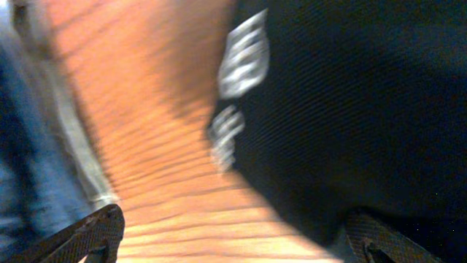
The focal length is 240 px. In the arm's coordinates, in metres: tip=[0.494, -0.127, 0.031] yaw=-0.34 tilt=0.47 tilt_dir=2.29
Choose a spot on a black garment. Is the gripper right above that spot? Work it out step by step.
Black garment: pixel (351, 142)
Spot straight below the gripper: (254, 188)
Offset right in the image ≈ 0.040 m
Offset up in the image ≈ 0.031 m
Image right, in the arm's axes = (cos(yaw), sin(yaw)) = (cos(-0.34), sin(-0.34)) = (0.943, -0.333)
Image up, in the arm's axes = (-sin(yaw), cos(yaw)) = (0.333, 0.943)
Move = offset right × image right + offset up × image up = 0.040 × (0.943, -0.333) + 0.031 × (0.333, 0.943) = (0.048, 0.016) m
Goal = tip + move = (0.494, -0.127) + (0.048, 0.016) = (0.542, -0.111) m
Length of the move = √(0.048² + 0.016²) = 0.051 m
Lined up (within 0.02 m)? 0.051 ≥ 0.02, so no
